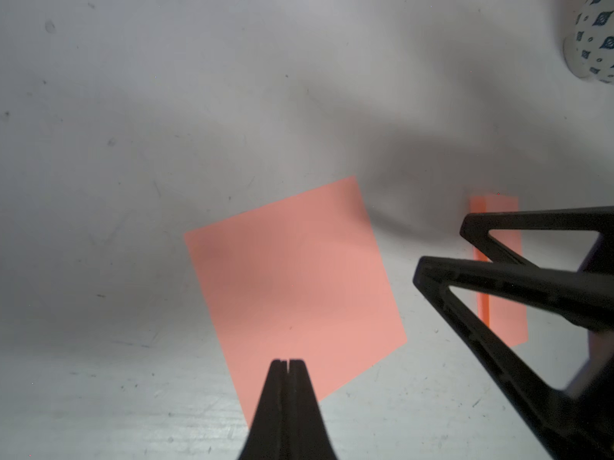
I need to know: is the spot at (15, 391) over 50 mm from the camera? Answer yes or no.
yes
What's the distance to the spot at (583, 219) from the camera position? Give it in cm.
14.1 cm
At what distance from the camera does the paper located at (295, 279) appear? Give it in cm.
15.9 cm
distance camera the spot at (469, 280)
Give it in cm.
10.7 cm
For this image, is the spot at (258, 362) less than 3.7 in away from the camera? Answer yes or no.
no
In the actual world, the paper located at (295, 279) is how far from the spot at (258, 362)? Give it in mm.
48 mm
